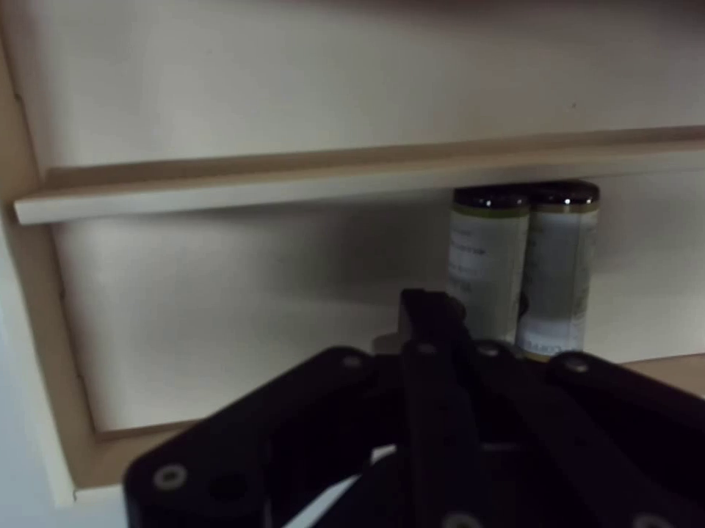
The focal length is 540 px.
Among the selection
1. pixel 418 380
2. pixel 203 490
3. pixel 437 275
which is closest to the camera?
pixel 203 490

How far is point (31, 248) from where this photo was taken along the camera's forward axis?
14.5 centimetres

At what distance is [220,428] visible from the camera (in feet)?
0.314

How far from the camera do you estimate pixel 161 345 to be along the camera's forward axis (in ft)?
0.577

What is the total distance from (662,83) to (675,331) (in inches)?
3.83

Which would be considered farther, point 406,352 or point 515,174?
point 515,174

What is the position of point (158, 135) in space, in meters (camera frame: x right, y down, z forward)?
(-0.056, -0.037, 0.154)

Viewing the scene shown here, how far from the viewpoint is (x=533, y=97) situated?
0.178 m

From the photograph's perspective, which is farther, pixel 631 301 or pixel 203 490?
pixel 631 301

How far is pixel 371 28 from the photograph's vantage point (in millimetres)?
159

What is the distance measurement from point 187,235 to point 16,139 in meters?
0.052

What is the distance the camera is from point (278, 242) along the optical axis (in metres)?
0.174

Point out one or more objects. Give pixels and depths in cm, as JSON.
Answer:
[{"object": "narrow wooden divider", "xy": [313, 190], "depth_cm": 15.5}, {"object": "matching dark-ended white vial", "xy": [559, 272], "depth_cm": 17.7}]

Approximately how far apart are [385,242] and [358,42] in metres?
0.064

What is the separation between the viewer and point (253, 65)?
0.506ft

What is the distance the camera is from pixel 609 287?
20.7 centimetres

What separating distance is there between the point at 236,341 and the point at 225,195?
56mm

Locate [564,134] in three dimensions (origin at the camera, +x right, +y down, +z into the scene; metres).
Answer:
(0.071, -0.044, 0.185)
